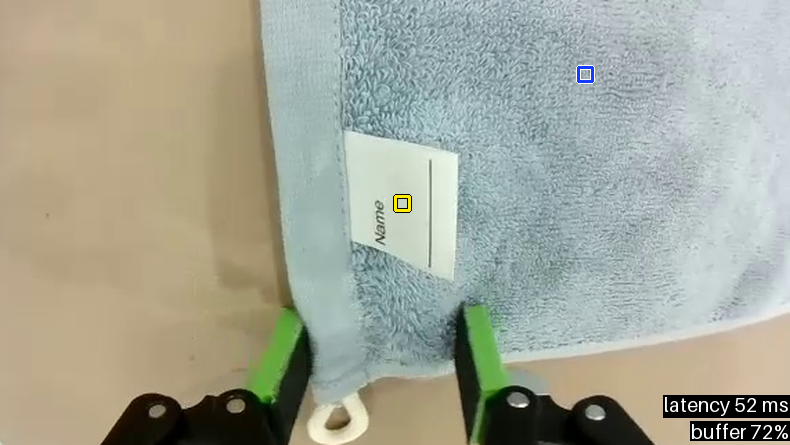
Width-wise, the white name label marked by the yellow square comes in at 0.028 meters.
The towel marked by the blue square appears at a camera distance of 0.121 meters.
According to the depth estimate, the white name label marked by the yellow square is 0.131 meters from the camera.
